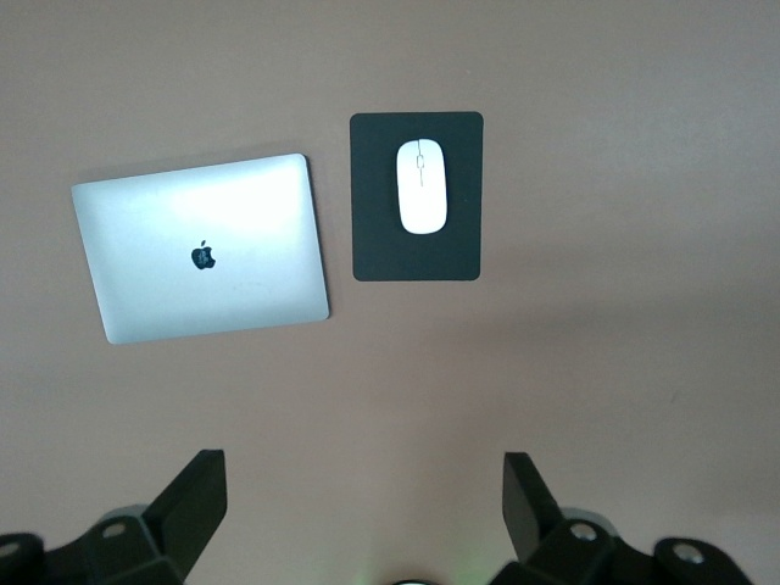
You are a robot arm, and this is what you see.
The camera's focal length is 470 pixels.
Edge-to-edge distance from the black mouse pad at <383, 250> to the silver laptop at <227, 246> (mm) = 39
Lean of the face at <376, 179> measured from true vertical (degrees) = 89
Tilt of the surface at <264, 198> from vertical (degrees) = 89
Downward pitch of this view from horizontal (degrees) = 80
